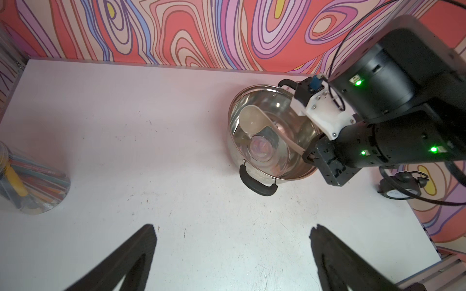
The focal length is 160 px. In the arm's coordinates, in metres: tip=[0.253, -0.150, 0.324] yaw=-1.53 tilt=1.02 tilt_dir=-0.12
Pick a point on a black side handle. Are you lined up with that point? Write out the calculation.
Black side handle: at (264, 190)
Where the gripper would land if it went straight down: (198, 242)
Offset right in the image ≈ 0.110 m
Offset up in the image ≈ 0.081 m
Image right, in the arm's axes = (cos(yaw), sin(yaw)) = (cos(-1.53), sin(-1.53)) = (0.041, -0.999)
Image up, in the arm's axes = (-sin(yaw), cos(yaw)) = (0.999, 0.041)
Move = offset right · image right + offset up · image up = 0.110 · (0.041, -0.999) + 0.081 · (0.999, 0.041) = (0.085, -0.107) m
New position = tip + move = (0.253, -0.150) + (0.085, -0.107) = (0.338, -0.257) m
Distance to move = √(0.085² + (-0.107)²) = 0.137 m
Lined up (within 0.02 m)? 0.137 ≥ 0.02, so no
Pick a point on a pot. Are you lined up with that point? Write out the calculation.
Pot: at (272, 160)
Where the gripper would land if it went straight down: (198, 242)
Offset right in the image ≈ 0.200 m
Offset up in the image ≈ 0.202 m
Image right, in the arm's axes = (cos(yaw), sin(yaw)) = (cos(-1.53), sin(-1.53)) = (0.041, -0.999)
Image up, in the arm's axes = (-sin(yaw), cos(yaw)) = (0.999, 0.041)
Move = offset right · image right + offset up · image up = 0.200 · (0.041, -0.999) + 0.202 · (0.999, 0.041) = (0.210, -0.192) m
New position = tip + move = (0.253, -0.150) + (0.210, -0.192) = (0.463, -0.342) m
Distance to move = √(0.210² + (-0.192)²) = 0.285 m
Lined up (within 0.02 m)? 0.285 ≥ 0.02, so no
